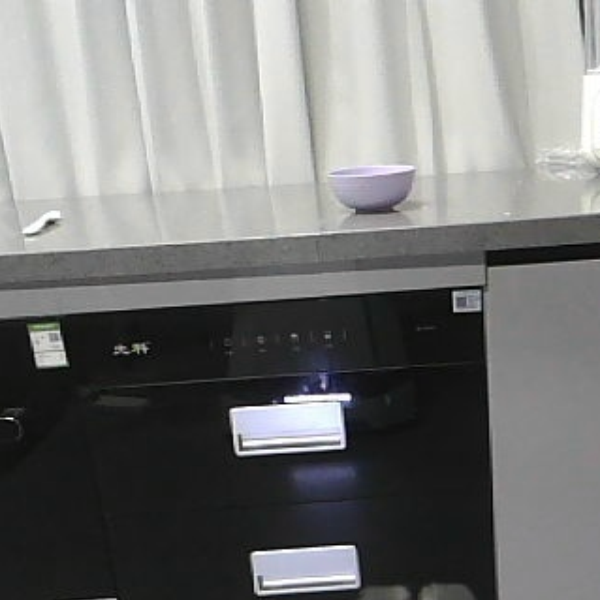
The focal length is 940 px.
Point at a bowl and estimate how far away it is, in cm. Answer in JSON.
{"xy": [369, 189], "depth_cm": 135.3}
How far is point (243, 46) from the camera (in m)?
1.778
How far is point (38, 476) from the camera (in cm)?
137.5
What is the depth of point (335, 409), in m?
1.360
